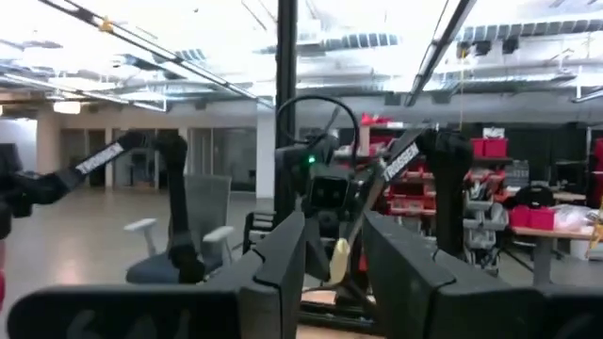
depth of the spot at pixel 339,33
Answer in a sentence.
The spot at pixel 339,33 lies at roughly 3.617m from the camera.
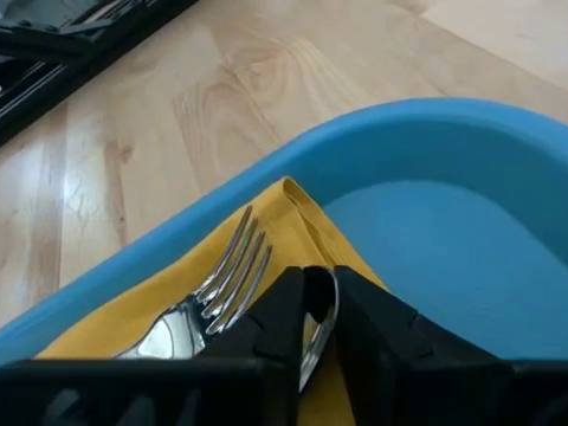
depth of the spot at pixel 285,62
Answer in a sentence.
The spot at pixel 285,62 lies at roughly 0.223m from the camera.
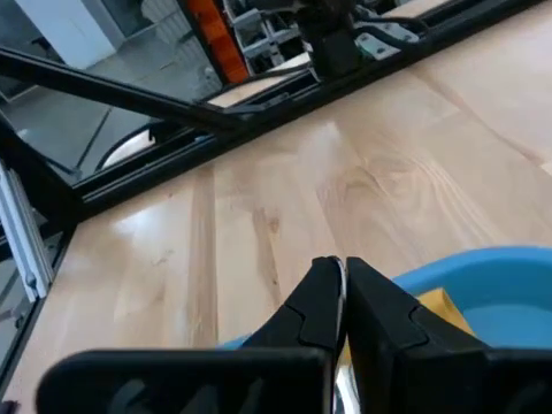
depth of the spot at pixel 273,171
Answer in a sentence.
The spot at pixel 273,171 lies at roughly 0.355m from the camera.
